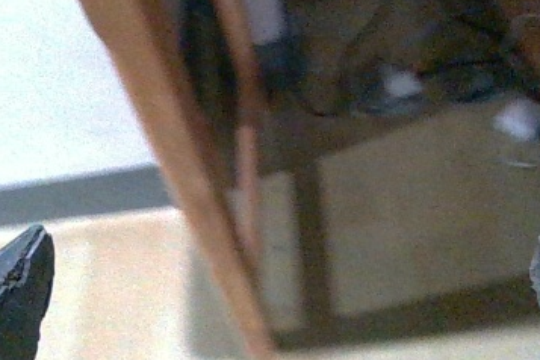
Compared with the jaws, the desk leg located at 133,56 is off to the left.
To be level with the desk leg located at 133,56, the gripper must still advance twenty-eight centimetres.
